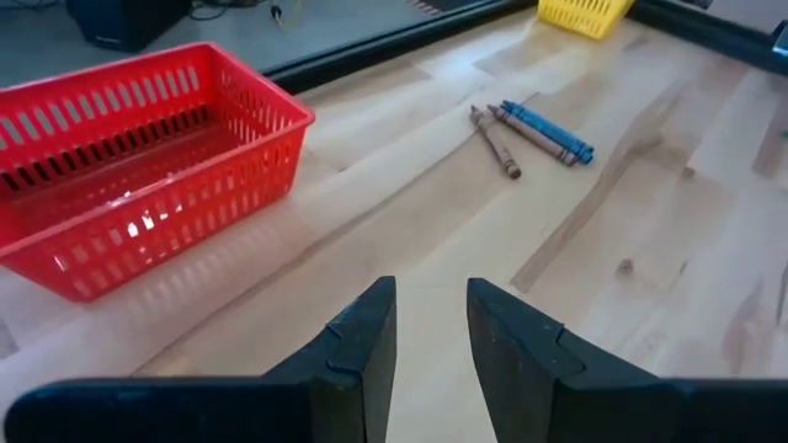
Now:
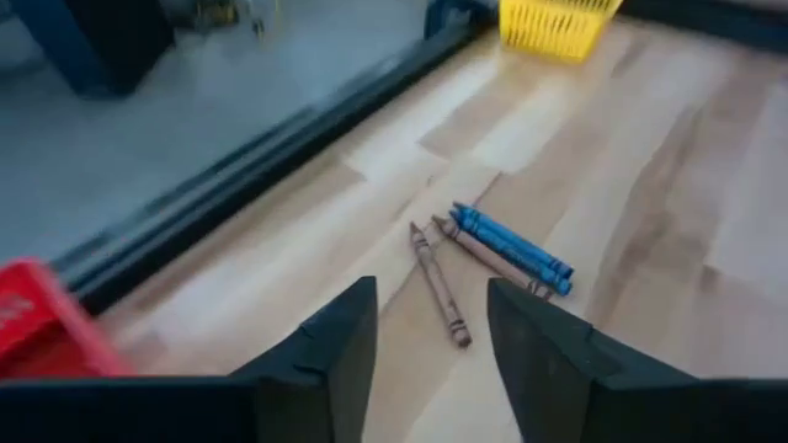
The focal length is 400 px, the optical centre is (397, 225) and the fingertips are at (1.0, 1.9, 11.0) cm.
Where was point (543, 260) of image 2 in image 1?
[572, 140]
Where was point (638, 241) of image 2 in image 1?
[638, 146]
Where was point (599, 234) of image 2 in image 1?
[610, 137]
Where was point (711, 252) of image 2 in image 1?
[690, 160]
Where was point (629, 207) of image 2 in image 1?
[633, 127]
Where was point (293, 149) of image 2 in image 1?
[376, 44]
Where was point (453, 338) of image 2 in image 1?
[506, 172]
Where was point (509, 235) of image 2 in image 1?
[546, 123]
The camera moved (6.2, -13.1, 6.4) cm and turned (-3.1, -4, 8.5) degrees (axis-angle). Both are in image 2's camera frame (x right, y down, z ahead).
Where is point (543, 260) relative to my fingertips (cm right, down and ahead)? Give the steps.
In image 1: (572, 140)
Lens distortion: small
With the camera's turn undone = (572, 140) rotated by (3.1, 4, -8.5) degrees = (592, 85)
Shift in y = 85 - 260 = -175 px
Pixels from centre = 85 - 225 = -140 px
Depth = (focal length * move down - pixels from centre * move ahead) / shift = (400 * (-13.1) - (-140) * 6.4) / (-175) = (-5240 - (-896)) / (-175) = -4344 / (-175) = 24.8 cm
Right of the camera = (x - centre x) * depth / focal length = (543 - 397) * 24.8 / 400 = 9.1 cm
Down from the camera = (y - centre y) * depth / focal length = (260 - 225) * 24.8 / 400 = 2.2 cm
Offset = (right, down, depth) - fingertips = (9.1, 2.2, 24.8) - (1.0, 1.9, 11.0) = (8.1, 0.3, 13.8) cm
Would the fingertips close on that exact spot? no
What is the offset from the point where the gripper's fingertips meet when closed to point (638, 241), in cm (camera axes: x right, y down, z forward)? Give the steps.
In image 1: (638, 146)
Lens distortion: small
With the camera's turn undone = (638, 146) rotated by (3.1, 4, -8.5) degrees = (665, 80)
Shift in y = 80 - 241 = -161 px
Pixels from centre = 80 - 225 = -145 px
Depth = (focal length * move down - pixels from centre * move ahead) / shift = (400 * (-13.1) - (-145) * 6.4) / (-161) = (-5240 - (-928)) / (-161) = -4312 / (-161) = 26.8 cm
Right of the camera ≈ 16.3 cm
Down from the camera ≈ 1.1 cm
Offset = (right, down, depth) - fingertips = (16.3, 1.1, 26.8) - (1.0, 1.9, 11.0) = (15.3, -0.8, 15.8) cm
Would the fingertips close on that exact spot? no
